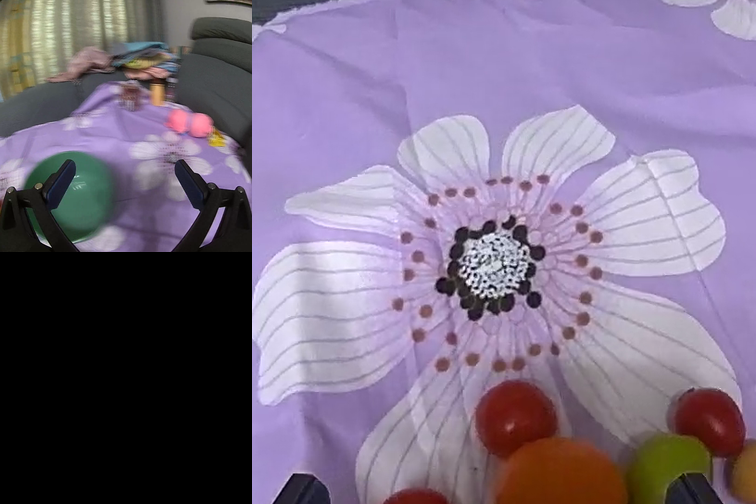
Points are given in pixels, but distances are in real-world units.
**Point (x=530, y=333) and point (x=436, y=375): distance?**
4.5cm

**Point (x=737, y=32) and point (x=503, y=151): distance?**
30.2cm

**Point (x=643, y=424) and point (x=319, y=376): distance?**
13.3cm

**Point (x=503, y=151) is how far from the camera?**
30.9cm

**From where this photo was taken, how far away is point (x=530, y=333)?**
24.6cm

